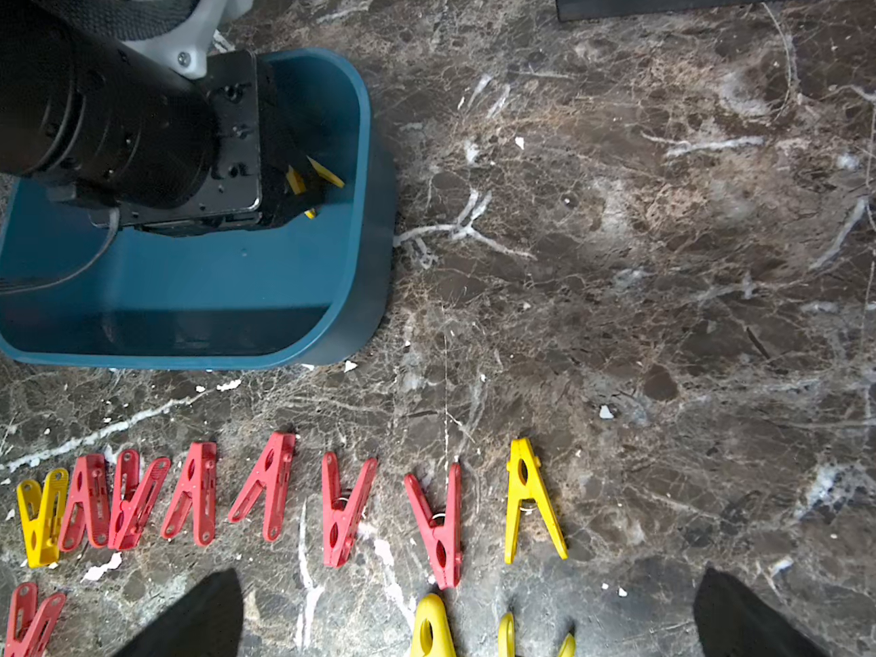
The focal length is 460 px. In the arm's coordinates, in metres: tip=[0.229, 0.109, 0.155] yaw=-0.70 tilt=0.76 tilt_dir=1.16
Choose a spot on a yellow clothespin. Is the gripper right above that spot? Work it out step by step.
Yellow clothespin: pixel (524, 463)
Where the gripper would land: (540, 515)
Offset right in the image ≈ -0.009 m
Offset up in the image ≈ 0.023 m
Image right, in the arm's axes = (cos(yaw), sin(yaw)) = (cos(-0.70), sin(-0.70)) = (0.765, -0.644)
Image up, in the arm's axes = (-sin(yaw), cos(yaw)) = (0.644, 0.765)
Move = offset right × image right + offset up × image up = -0.009 × (0.765, -0.644) + 0.023 × (0.644, 0.765) = (0.008, 0.023) m
New position = tip + move = (0.229, 0.109) + (0.008, 0.023) = (0.237, 0.132) m
Length of the move = √(0.008² + 0.023²) = 0.024 m
Lined up (within 0.02 m)? 0.024 ≥ 0.02, so no
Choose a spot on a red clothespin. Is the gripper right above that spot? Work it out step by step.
Red clothespin: pixel (438, 534)
Where the gripper would land: (540, 515)
Offset right in the image ≈ -0.052 m
Offset up in the image ≈ -0.010 m
Image right, in the arm's axes = (cos(yaw), sin(yaw)) = (cos(-0.70), sin(-0.70)) = (0.765, -0.644)
Image up, in the arm's axes = (-sin(yaw), cos(yaw)) = (0.644, 0.765)
Move = offset right × image right + offset up × image up = -0.052 × (0.765, -0.644) + (-0.010) × (0.644, 0.765) = (-0.046, 0.026) m
New position = tip + move = (0.229, 0.109) + (-0.046, 0.026) = (0.183, 0.135) m
Length of the move = √((-0.046)² + 0.026²) = 0.053 m
Lined up (within 0.02 m)? 0.053 ≥ 0.02, so no
